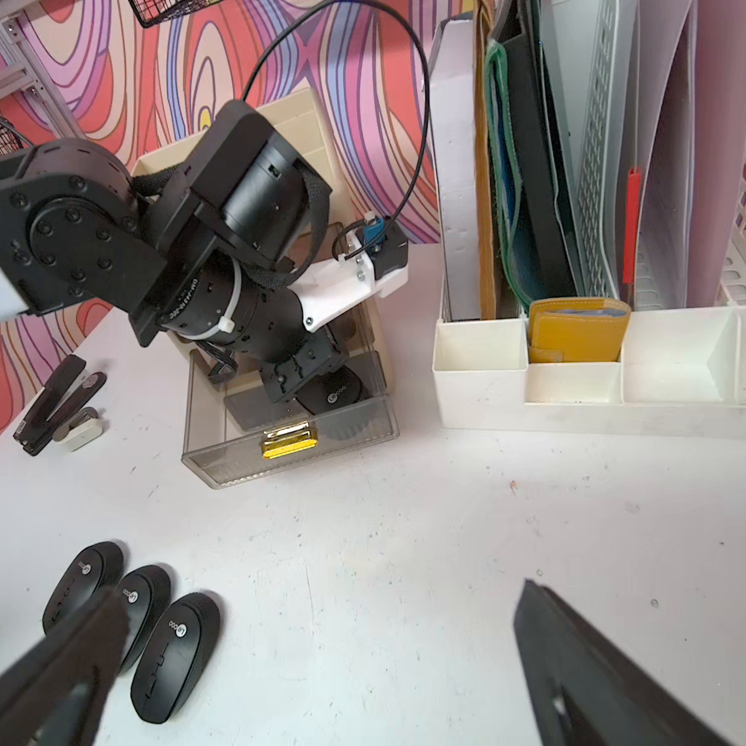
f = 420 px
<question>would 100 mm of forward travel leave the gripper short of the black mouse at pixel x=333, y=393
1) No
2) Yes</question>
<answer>2)</answer>
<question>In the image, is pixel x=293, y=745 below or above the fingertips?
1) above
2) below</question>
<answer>2)</answer>
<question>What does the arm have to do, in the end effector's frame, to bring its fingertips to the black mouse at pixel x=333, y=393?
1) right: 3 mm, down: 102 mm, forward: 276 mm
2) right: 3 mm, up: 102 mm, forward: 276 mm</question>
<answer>1)</answer>
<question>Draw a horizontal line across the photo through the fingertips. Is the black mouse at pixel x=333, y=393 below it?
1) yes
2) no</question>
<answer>2)</answer>
